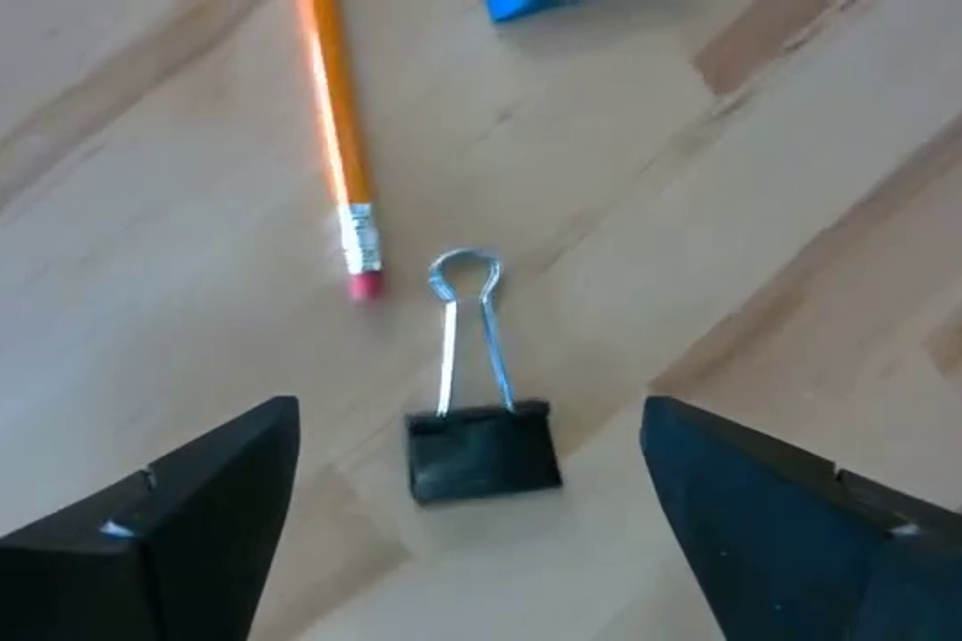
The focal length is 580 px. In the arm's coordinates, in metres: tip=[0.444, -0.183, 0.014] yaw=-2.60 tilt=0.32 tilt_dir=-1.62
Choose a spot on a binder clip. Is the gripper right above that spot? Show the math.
Binder clip: pixel (481, 454)
Spot straight below the gripper: (450, 393)
Offset right in the picture ≈ 0.005 m
Offset up in the picture ≈ -0.013 m
Picture right, in the arm's axes = (cos(yaw), sin(yaw)) = (cos(-2.60), sin(-2.60)) = (-0.857, -0.516)
Picture up, in the arm's axes = (-sin(yaw), cos(yaw)) = (0.516, -0.857)
Move = offset right × picture right + offset up × picture up = 0.005 × (-0.857, -0.516) + (-0.013) × (0.516, -0.857) = (-0.011, 0.009) m
New position = tip + move = (0.444, -0.183) + (-0.011, 0.009) = (0.433, -0.174) m
Distance to move = √((-0.011)² + 0.009²) = 0.014 m
Lined up (within 0.02 m)? 0.014 < 0.02, so yes
